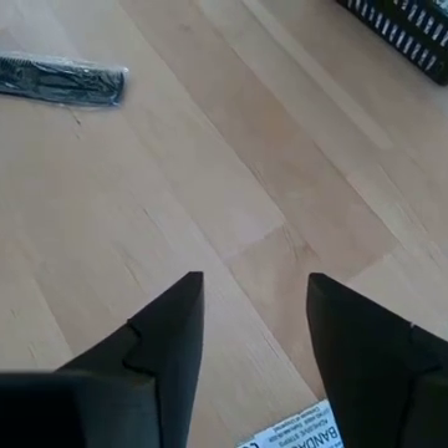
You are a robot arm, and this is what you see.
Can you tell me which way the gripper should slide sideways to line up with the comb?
left
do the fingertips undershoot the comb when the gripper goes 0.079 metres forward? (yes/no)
yes
